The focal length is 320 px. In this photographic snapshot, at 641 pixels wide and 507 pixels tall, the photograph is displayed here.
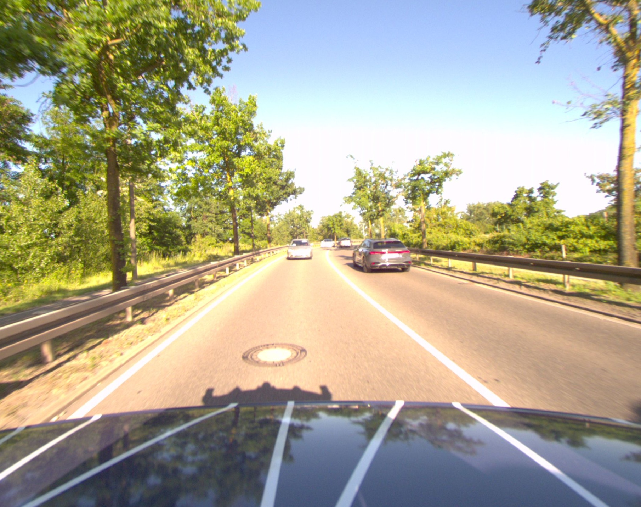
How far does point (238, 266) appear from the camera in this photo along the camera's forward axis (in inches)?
615

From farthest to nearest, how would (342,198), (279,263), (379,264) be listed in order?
1. (342,198)
2. (279,263)
3. (379,264)

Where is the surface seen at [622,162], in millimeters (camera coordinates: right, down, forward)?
(6138, -1875, 7178)

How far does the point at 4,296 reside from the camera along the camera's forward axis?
8964 millimetres

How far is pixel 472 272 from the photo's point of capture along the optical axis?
41.6 ft

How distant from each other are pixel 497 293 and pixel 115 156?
32.3 feet

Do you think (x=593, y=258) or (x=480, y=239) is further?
(x=480, y=239)

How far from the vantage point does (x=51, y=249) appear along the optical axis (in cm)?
1158

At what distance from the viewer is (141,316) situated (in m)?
6.69

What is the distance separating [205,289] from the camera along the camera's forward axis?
1019 centimetres

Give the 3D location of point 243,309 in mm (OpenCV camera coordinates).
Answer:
(-1880, 1322, 7620)

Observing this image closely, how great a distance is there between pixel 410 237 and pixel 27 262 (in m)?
30.6

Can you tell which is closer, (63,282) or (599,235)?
(63,282)

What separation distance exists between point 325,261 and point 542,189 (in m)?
17.2

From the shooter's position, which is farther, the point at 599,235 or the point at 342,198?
the point at 342,198

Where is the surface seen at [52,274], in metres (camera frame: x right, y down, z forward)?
(-10.39, 0.80, 11.54)

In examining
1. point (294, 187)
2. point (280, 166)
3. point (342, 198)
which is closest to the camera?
point (280, 166)

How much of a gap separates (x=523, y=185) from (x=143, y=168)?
2751 cm

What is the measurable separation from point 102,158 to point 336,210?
73074 mm

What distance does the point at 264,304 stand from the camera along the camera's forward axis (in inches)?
318

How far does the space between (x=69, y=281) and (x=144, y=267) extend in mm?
6574

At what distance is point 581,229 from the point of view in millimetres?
13559

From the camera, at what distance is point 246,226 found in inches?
2187
